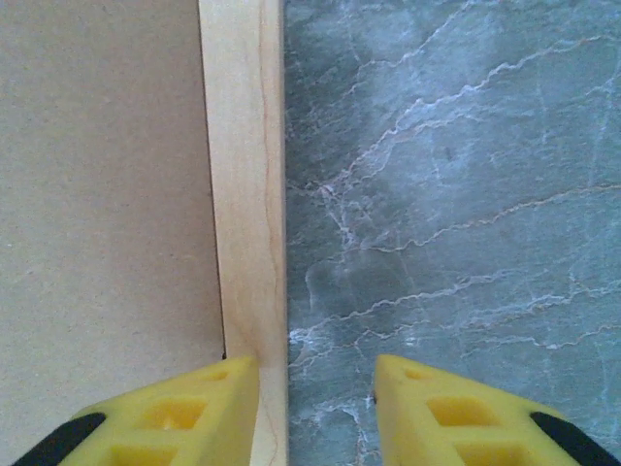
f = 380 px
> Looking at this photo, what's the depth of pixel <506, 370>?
Its depth is about 11.9 cm.
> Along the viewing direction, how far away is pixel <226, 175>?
I'd estimate 8.2 cm.
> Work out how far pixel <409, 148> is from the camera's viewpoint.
Depth: 9.5 cm.
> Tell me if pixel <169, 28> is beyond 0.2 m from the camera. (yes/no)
No.
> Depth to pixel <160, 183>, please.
About 8.7 cm from the camera.
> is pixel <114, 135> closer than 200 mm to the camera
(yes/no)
Yes.
